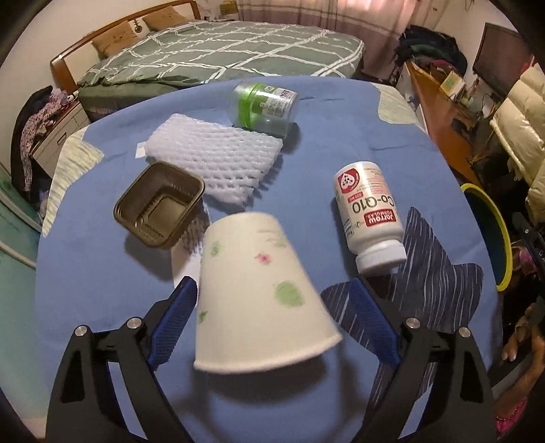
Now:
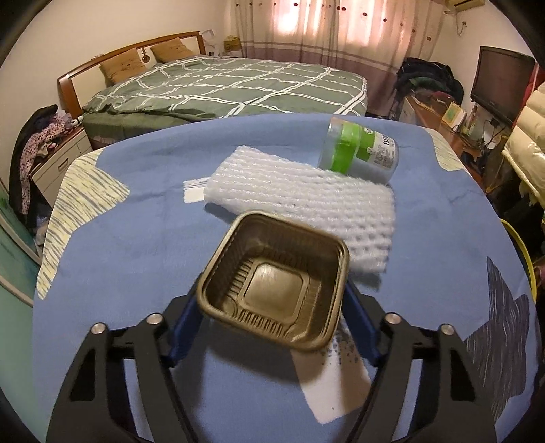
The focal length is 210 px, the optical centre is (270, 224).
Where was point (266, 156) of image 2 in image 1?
[189, 119]
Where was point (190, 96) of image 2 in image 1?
[178, 63]
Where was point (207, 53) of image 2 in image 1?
[202, 17]
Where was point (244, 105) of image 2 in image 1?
[226, 69]
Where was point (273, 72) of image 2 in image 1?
[265, 34]
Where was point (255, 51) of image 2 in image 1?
[253, 14]
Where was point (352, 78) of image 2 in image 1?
[347, 40]
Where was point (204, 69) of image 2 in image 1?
[197, 34]
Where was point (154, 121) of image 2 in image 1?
[143, 90]
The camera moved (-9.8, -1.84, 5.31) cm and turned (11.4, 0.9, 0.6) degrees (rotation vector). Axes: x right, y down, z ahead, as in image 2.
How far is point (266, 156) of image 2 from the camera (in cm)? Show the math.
Same point in image 1: (189, 119)
Lens distortion: too large to triangulate
Estimated depth ≈ 17.6 cm
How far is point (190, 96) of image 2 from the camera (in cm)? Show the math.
Same point in image 1: (178, 63)
Lens distortion: too large to triangulate
Estimated depth ≈ 87.2 cm
